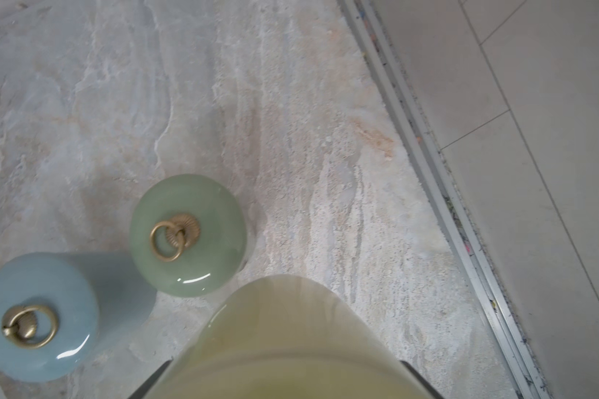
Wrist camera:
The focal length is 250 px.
Operator: The blue canister sits on which side of the fingers, left or right?
Robot: left
Operator: distance from camera to the blue canister in cm? Just the number.
Robot: 15.8
Operator: What lateral offset separates the brass knob located at column 19, row 323 from the gripper's fingertips in cm? Just the number. Positive means right.
Robot: -16.8
Operator: Determine the axial distance between the fingertips and the brass knob located at column 19, row 323. Measure in cm. Just the number.
Robot: 4.9
